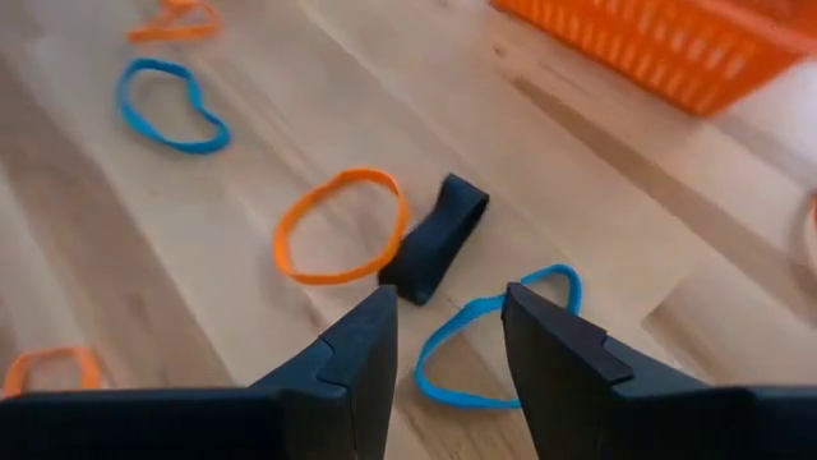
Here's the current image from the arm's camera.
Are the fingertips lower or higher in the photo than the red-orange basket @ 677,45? The fingertips are lower in the photo.
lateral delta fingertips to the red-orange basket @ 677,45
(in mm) Approximately 81 mm right.
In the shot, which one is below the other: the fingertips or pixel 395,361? In the shot, pixel 395,361 is below the fingertips.
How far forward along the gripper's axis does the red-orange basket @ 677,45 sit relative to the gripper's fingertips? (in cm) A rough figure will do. 6 cm along the approach axis.
